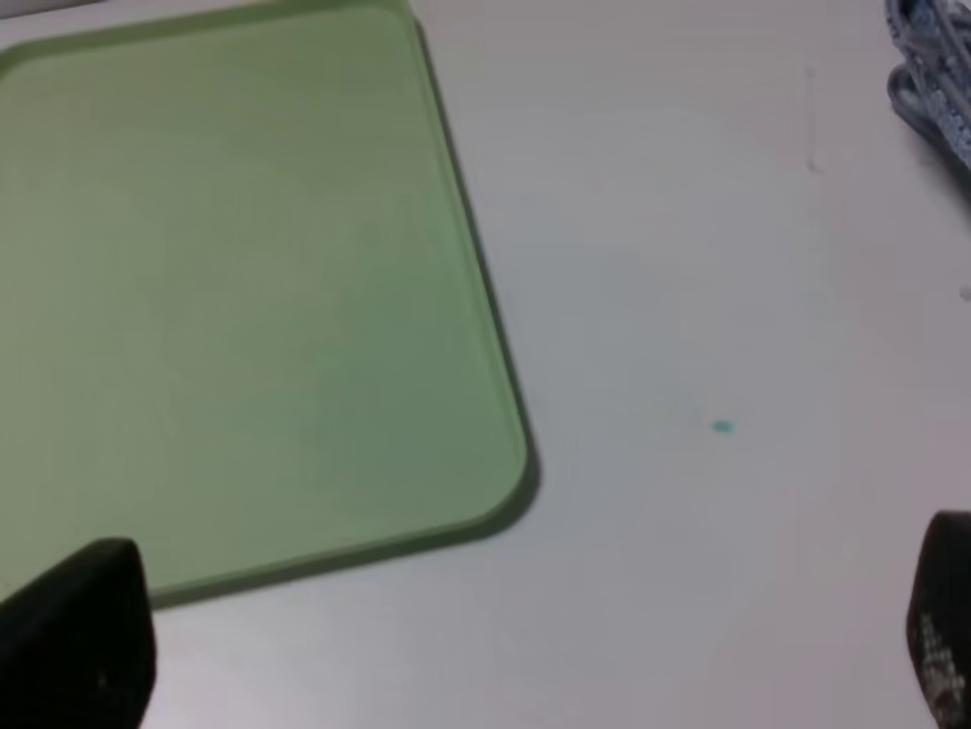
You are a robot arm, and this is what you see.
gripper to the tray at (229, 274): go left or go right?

left

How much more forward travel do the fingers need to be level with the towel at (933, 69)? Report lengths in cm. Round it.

35

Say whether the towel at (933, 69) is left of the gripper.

No

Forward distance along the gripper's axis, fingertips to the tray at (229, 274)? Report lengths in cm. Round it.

35

